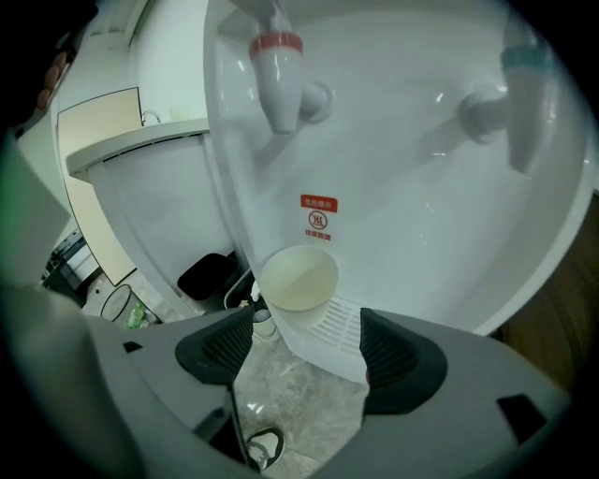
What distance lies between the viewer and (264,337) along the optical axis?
0.436m

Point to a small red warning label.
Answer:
[318,216]

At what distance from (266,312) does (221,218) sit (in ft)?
1.421

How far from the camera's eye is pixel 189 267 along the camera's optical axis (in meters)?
0.486

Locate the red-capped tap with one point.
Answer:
[278,70]

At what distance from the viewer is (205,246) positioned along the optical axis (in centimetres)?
53.4

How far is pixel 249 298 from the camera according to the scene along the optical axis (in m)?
0.479

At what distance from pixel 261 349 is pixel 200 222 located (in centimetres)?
53.8

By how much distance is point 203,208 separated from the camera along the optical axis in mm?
489

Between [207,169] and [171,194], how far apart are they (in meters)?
0.163

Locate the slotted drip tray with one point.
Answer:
[342,322]

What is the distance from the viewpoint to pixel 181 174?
379mm

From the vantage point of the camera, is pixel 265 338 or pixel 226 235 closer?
pixel 265 338

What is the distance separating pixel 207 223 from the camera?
0.519 meters

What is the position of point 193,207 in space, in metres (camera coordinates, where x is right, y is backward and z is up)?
(-0.405, -0.452, 0.117)

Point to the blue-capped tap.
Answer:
(524, 84)

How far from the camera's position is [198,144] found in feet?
1.292

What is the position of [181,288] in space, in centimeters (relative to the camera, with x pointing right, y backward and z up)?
(-45.1, -42.3, -19.0)

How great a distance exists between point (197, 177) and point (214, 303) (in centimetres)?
45.8
